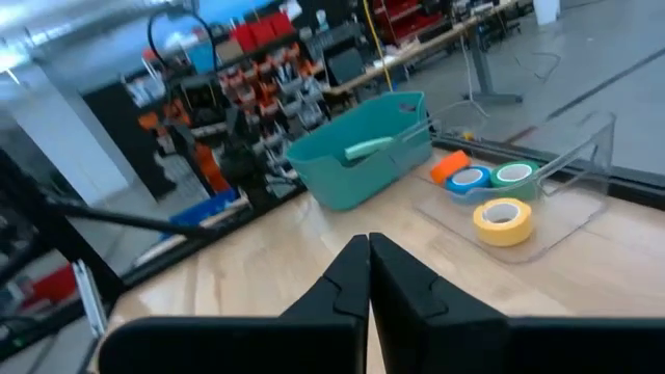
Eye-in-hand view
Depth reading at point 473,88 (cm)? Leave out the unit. 340
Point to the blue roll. 469,179
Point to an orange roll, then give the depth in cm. 450,164, 51 cm
